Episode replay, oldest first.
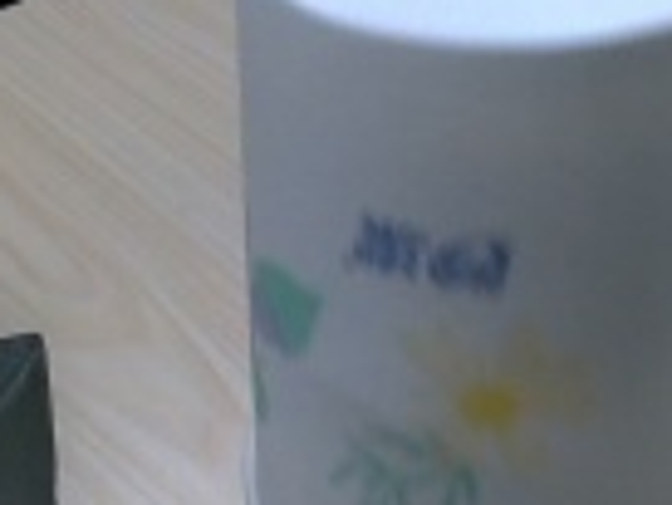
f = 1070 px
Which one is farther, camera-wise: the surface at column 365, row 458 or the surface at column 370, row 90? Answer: the surface at column 365, row 458
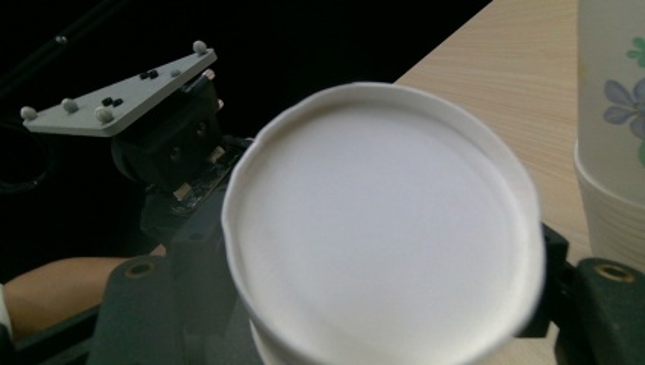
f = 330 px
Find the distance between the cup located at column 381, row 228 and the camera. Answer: approximately 2.7 inches
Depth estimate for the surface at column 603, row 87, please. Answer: approximately 4.1 inches
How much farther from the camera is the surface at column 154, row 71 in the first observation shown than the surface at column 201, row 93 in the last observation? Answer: 11.5 inches
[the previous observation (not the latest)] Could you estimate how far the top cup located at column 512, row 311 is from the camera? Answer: approximately 4.0 inches
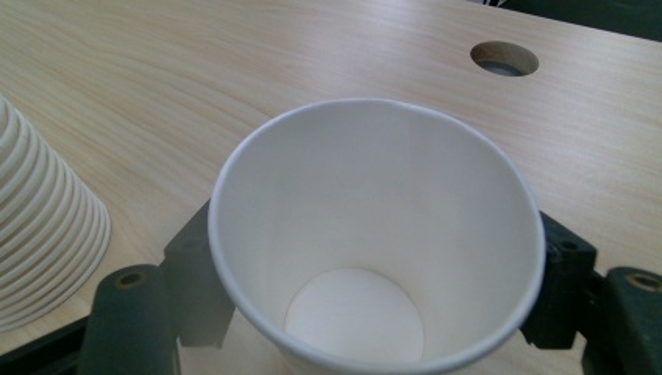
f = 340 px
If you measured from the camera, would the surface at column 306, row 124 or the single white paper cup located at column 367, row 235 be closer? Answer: the surface at column 306, row 124
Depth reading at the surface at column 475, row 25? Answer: approximately 11.4 inches
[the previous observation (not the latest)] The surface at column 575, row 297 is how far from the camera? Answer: approximately 2.6 inches
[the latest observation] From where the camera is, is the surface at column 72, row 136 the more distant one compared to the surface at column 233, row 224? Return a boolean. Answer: true
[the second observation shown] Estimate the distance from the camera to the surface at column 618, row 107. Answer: approximately 4.0 inches
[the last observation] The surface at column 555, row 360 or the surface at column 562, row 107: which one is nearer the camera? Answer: the surface at column 555, row 360
